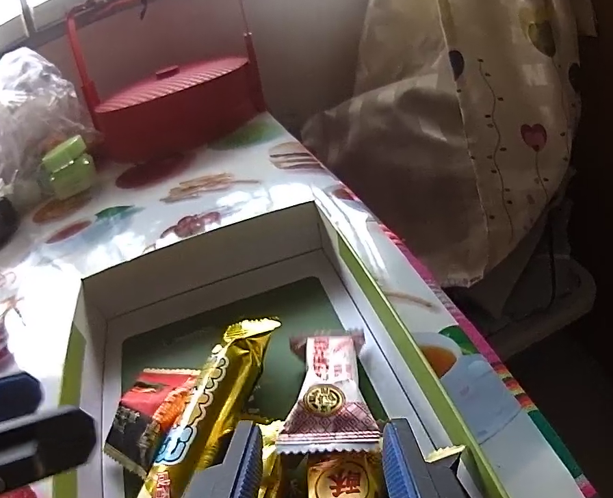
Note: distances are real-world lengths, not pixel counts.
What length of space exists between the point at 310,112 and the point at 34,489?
2.269 feet

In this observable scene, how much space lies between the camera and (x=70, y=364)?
0.558 feet

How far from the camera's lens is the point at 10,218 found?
15.80 inches

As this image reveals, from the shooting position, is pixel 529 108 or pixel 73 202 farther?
pixel 529 108

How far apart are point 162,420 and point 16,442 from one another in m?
0.075

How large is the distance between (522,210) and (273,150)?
341 millimetres

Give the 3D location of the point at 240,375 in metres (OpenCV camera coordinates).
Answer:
(-0.028, 0.051, 0.166)

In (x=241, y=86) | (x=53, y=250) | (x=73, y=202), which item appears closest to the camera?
(x=53, y=250)

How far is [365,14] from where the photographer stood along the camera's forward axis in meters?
0.673

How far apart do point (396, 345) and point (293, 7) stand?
0.652 meters

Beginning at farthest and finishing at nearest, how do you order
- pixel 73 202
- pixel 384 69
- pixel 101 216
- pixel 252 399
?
1. pixel 384 69
2. pixel 73 202
3. pixel 101 216
4. pixel 252 399

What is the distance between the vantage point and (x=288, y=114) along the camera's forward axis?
71.6cm

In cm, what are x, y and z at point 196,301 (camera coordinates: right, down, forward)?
(-6.4, 2.9, 23.7)

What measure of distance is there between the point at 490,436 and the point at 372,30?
0.668 metres

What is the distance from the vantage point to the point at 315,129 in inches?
27.44

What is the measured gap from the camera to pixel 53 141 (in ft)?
1.505

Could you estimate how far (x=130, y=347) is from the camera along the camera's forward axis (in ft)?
0.707

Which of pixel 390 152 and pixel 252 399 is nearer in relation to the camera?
pixel 252 399

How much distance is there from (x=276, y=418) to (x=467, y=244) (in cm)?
45.2

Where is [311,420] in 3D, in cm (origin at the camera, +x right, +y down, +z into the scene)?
(0.2, 5.9, 13.8)

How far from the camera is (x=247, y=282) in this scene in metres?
0.242

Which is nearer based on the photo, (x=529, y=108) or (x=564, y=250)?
(x=529, y=108)

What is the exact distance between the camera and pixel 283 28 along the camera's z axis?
0.647m
